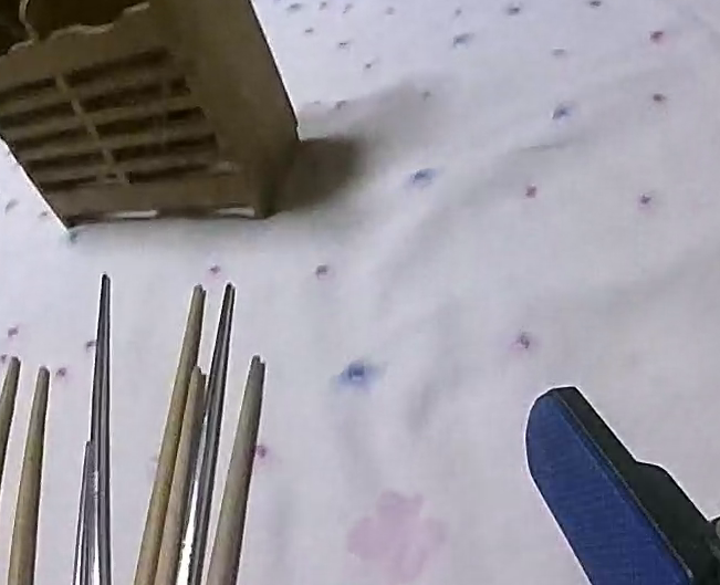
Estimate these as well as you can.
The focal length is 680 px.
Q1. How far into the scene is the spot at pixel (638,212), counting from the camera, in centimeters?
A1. ~24.8 centimeters

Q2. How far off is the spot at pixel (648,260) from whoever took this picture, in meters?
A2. ~0.232 meters

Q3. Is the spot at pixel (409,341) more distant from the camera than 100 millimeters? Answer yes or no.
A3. yes

